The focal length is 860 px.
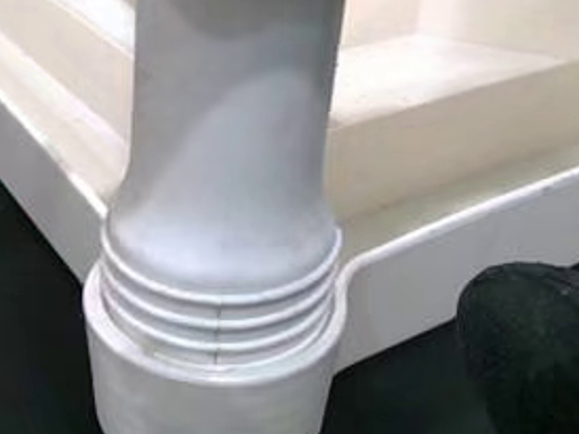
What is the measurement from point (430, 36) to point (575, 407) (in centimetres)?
37.6

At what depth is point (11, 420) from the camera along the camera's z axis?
0.665 feet

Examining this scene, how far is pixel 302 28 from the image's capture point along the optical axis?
138 millimetres

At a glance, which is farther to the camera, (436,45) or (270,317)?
(436,45)

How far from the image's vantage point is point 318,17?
0.457 ft

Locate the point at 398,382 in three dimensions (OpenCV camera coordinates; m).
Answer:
(0.027, 0.042, 0.224)

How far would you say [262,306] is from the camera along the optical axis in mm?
161

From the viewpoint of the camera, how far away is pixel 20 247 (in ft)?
0.846

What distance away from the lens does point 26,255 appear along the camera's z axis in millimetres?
255

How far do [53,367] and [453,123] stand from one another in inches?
6.06

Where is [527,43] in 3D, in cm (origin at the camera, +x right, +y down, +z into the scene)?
(10.9, -8.1, 41.9)

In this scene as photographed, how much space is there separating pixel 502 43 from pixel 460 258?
0.235 metres

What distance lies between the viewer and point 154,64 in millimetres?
144

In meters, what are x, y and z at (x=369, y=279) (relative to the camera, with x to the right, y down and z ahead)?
(0.018, 0.015, 0.208)

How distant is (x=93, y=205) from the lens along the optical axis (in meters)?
0.211

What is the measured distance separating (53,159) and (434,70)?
0.753ft

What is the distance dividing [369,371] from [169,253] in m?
0.086

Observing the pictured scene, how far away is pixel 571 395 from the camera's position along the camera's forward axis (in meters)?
0.083
